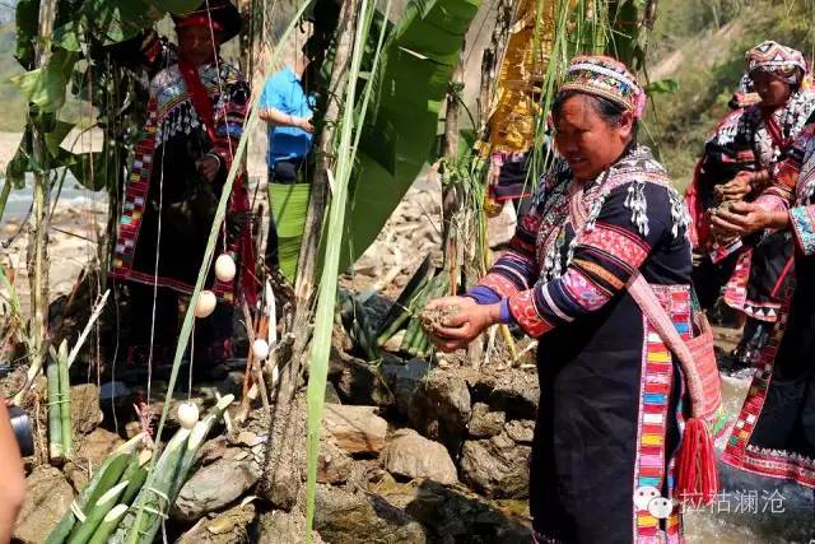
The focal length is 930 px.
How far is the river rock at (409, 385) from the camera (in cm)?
430.9
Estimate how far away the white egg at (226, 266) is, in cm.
320.9
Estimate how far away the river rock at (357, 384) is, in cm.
432.0
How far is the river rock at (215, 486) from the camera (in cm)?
302.9
